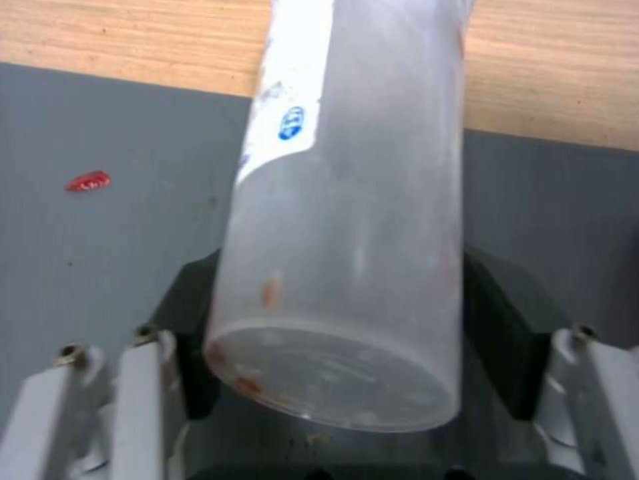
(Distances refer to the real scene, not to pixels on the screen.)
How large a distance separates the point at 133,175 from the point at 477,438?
0.525 ft

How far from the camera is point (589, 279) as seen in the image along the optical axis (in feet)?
0.426

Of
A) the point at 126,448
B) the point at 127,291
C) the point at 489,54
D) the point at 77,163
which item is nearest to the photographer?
the point at 126,448

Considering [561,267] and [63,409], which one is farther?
[561,267]

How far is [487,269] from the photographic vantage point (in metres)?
0.100

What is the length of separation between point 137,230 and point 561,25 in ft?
0.983

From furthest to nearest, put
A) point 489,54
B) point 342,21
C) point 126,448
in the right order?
point 489,54, point 342,21, point 126,448

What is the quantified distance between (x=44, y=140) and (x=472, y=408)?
209mm

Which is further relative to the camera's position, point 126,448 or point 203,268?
point 203,268

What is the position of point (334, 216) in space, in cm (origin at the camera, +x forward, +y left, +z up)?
(7.4, -0.3, 0.4)

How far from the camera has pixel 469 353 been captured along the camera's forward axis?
0.359ft

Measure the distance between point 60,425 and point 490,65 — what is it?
0.797ft

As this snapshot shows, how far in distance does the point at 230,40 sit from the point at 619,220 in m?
0.225

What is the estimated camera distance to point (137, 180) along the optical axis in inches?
5.86

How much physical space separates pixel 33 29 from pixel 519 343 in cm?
30.0

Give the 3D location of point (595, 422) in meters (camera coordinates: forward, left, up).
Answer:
(0.066, -0.057, -0.028)

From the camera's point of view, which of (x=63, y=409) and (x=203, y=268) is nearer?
(x=63, y=409)

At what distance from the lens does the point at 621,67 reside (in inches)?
8.33

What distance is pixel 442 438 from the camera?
4.04 inches

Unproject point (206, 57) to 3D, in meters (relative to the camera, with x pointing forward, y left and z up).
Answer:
(0.202, 0.070, 0.085)

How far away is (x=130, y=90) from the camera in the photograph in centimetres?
18.1

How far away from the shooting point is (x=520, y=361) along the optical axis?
0.274 ft

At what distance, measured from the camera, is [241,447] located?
10.0 centimetres
